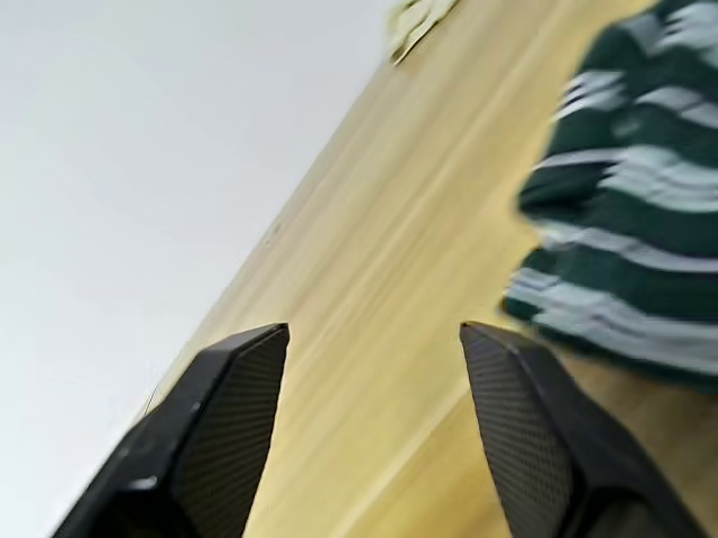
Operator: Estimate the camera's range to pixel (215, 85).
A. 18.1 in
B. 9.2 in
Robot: A.
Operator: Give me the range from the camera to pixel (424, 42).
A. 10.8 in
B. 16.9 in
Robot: B.
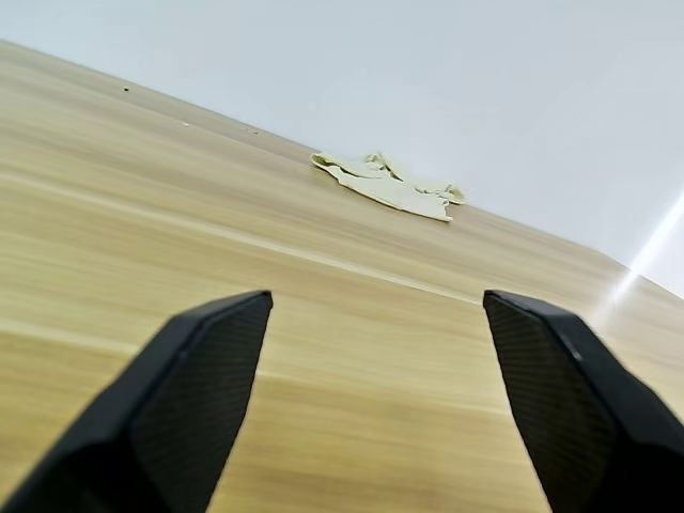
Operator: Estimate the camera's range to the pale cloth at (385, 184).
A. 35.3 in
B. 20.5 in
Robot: B.
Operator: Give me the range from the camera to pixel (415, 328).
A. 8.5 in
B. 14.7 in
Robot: A.
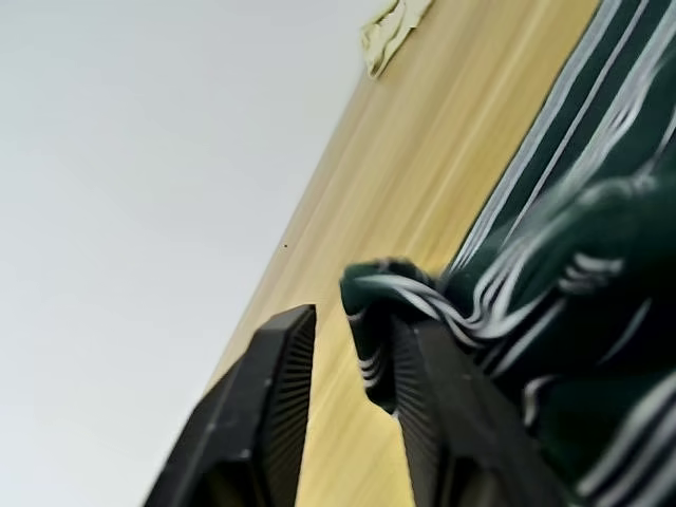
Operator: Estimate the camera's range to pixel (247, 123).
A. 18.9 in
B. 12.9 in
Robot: A.
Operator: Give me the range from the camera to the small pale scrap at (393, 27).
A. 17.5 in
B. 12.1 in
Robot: A.
